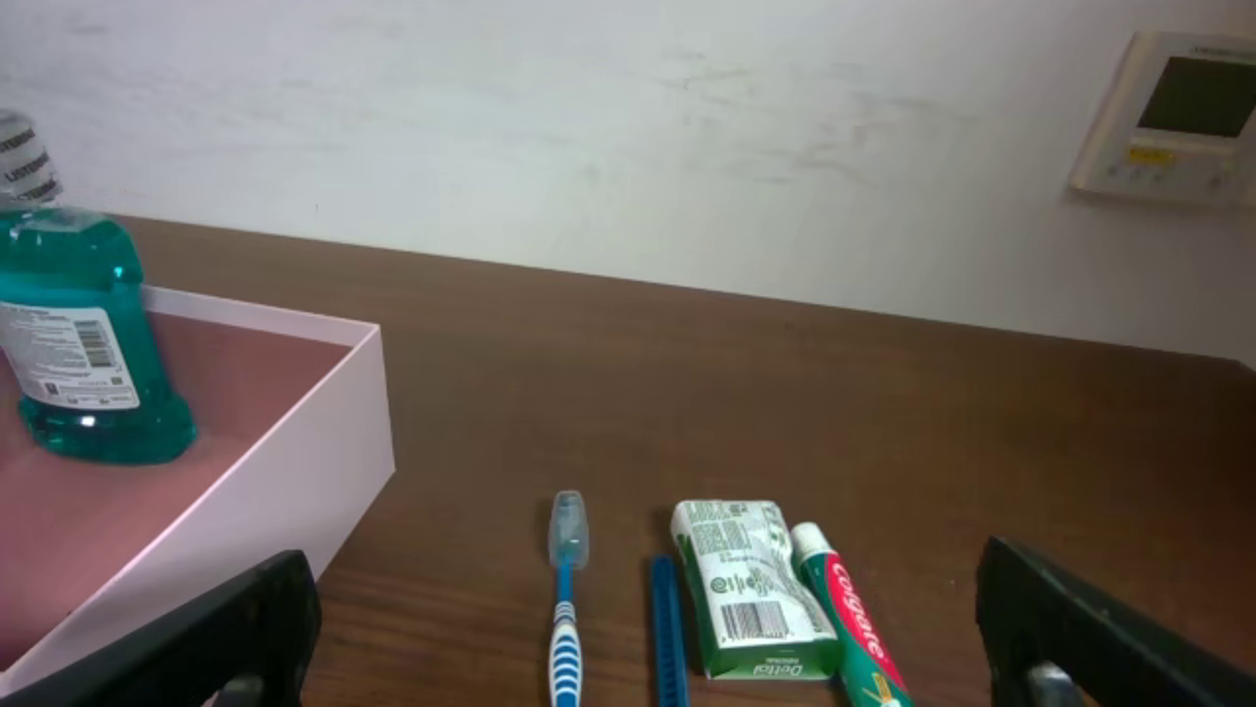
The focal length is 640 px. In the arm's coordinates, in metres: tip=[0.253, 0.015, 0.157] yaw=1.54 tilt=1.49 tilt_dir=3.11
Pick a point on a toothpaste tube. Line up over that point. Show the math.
Toothpaste tube: at (866, 668)
Where the gripper would land: below the picture
Gap right in the picture ~ 0.113 m
Gap up in the picture ~ 0.097 m
Picture right, in the arm's axes = (cos(yaw), sin(yaw)) = (cos(1.54), sin(1.54)) = (0.031, 1.000)
Picture up, in the arm's axes = (-sin(yaw), cos(yaw)) = (-1.000, 0.031)
Move = gap right * picture right + gap up * picture up = 0.113 * (0.031, 1.000) + 0.097 * (-1.000, 0.031) = (-0.093, 0.116) m
New position = tip + move = (0.253, 0.015) + (-0.093, 0.116) = (0.160, 0.131) m
Distance to move = sqrt((-0.093)**2 + 0.116**2) = 0.149 m
Lined up already (within 0.02 m)? 0.149 >= 0.02, so no
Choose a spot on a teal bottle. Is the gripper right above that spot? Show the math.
Teal bottle: at (103, 409)
Where the gripper would land: below the picture
Gap right in the picture ~ -0.249 m
Gap up in the picture ~ 0.191 m
Picture right, in the arm's axes = (cos(yaw), sin(yaw)) = (cos(1.54), sin(1.54)) = (0.031, 1.000)
Picture up, in the arm's axes = (-sin(yaw), cos(yaw)) = (-1.000, 0.031)
Move = gap right * picture right + gap up * picture up = -0.249 * (0.031, 1.000) + 0.191 * (-1.000, 0.031) = (-0.199, -0.243) m
New position = tip + move = (0.253, 0.015) + (-0.199, -0.243) = (0.054, -0.228) m
Distance to move = sqrt((-0.199)**2 + (-0.243)**2) = 0.314 m
Lined up (within 0.02 m)? 0.314 >= 0.02, so no
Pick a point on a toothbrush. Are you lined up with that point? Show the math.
Toothbrush: at (570, 527)
Where the gripper would land: below the picture
Gap right in the picture ~ -0.011 m
Gap up in the picture ~ 0.160 m
Picture right, in the arm's axes = (cos(yaw), sin(yaw)) = (cos(1.54), sin(1.54)) = (0.031, 1.000)
Picture up, in the arm's axes = (-sin(yaw), cos(yaw)) = (-1.000, 0.031)
Move = gap right * picture right + gap up * picture up = -0.011 * (0.031, 1.000) + 0.160 * (-1.000, 0.031) = (-0.160, -0.006) m
New position = tip + move = (0.253, 0.015) + (-0.160, -0.006) = (0.093, 0.009) m
Distance to move = sqrt((-0.160)**2 + (-0.006)**2) = 0.160 m
Lined up (within 0.02 m)? 0.160 >= 0.02, so no
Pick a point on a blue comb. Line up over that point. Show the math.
Blue comb: at (664, 598)
Where the gripper would land: below the picture
Gap right in the picture ~ 0.035 m
Gap up in the picture ~ 0.133 m
Picture right, in the arm's axes = (cos(yaw), sin(yaw)) = (cos(1.54), sin(1.54)) = (0.031, 1.000)
Picture up, in the arm's axes = (-sin(yaw), cos(yaw)) = (-1.000, 0.031)
Move = gap right * picture right + gap up * picture up = 0.035 * (0.031, 1.000) + 0.133 * (-1.000, 0.031) = (-0.132, 0.039) m
New position = tip + move = (0.253, 0.015) + (-0.132, 0.039) = (0.121, 0.054) m
Distance to move = sqrt((-0.132)**2 + 0.039**2) = 0.138 m
Lined up already (within 0.02 m)? 0.138 >= 0.02, so no
